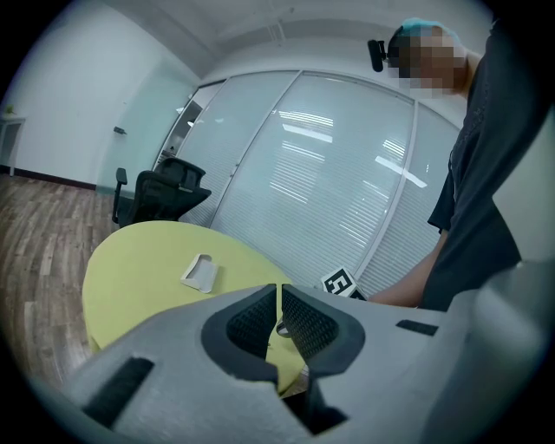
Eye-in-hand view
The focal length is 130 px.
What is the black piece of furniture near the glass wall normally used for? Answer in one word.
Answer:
Sitting
Between the spot at pixel (200, 272) and the surface at (393, 182), how far is it?
Answer:
Roughly 42.0 inches.
Let me know the depth of the surface at (290, 236).
Answer:
Its depth is about 32.1 inches.
Please tell me the depth of the surface at (247, 142) as seen from the camera.
Answer:
The surface at (247, 142) sits about 38.6 inches away.
What is the depth value of the spot at pixel (200, 272)?
Answer:
14.9 inches from the camera.
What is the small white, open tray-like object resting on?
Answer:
It is resting on the yellow-green table.
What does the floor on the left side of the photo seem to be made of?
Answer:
Wood or wood-look planks
